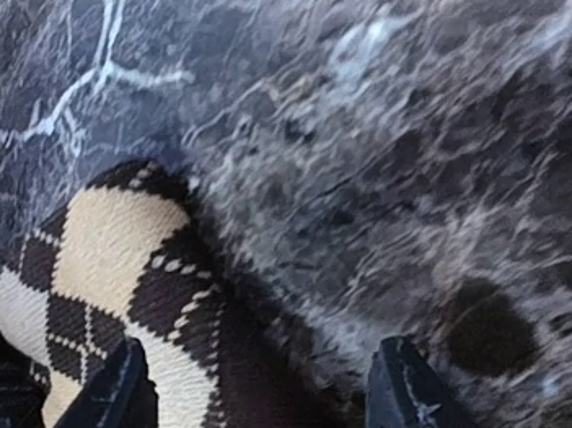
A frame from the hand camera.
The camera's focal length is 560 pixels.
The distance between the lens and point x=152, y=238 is 4.9 in.
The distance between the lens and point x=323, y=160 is 4.2 in.
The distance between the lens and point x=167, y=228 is 5.0 in.
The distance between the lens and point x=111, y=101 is 6.4 in.
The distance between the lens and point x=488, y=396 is 3.3 in.
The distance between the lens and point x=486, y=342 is 3.4 in.
